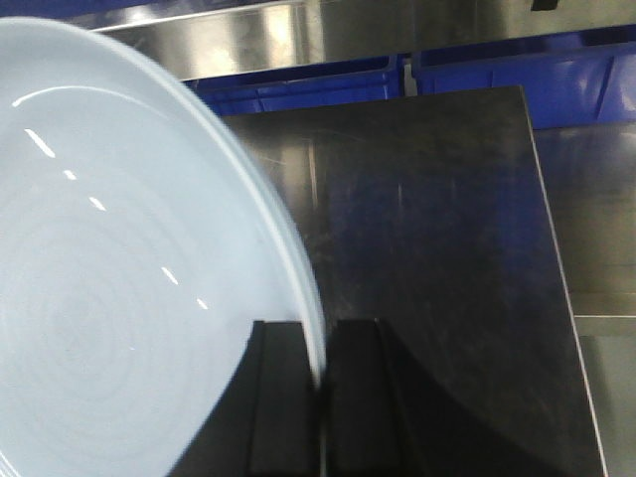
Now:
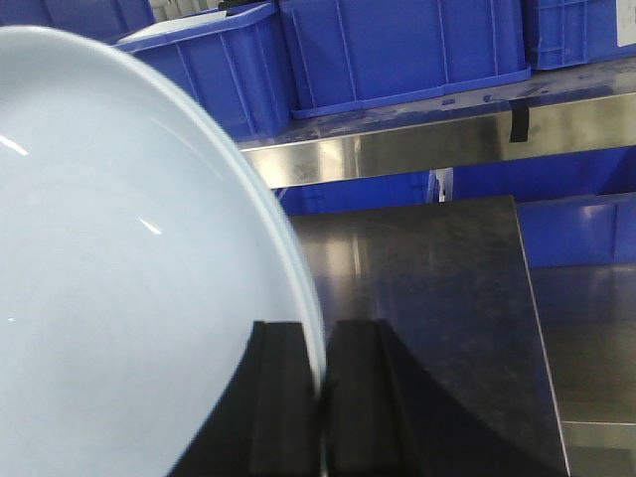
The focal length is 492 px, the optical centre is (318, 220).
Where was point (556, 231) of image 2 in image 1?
[539, 90]
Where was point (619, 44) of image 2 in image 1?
out of view
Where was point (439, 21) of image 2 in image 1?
out of view
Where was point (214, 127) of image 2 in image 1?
moved
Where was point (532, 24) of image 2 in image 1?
out of view
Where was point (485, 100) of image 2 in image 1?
out of view
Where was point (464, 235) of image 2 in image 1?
[459, 153]
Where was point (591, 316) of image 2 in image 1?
[569, 188]
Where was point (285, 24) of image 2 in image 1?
out of view
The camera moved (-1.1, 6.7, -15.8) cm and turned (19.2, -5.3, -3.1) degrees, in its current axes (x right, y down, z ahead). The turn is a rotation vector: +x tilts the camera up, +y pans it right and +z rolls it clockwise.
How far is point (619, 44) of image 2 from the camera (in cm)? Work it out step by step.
Same point in image 1: out of view, so can't triangulate
Estimated depth ≈ 64.2 cm
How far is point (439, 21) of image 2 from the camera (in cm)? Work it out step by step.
Same point in image 1: out of view, so can't triangulate
Estimated depth ≈ 67.2 cm
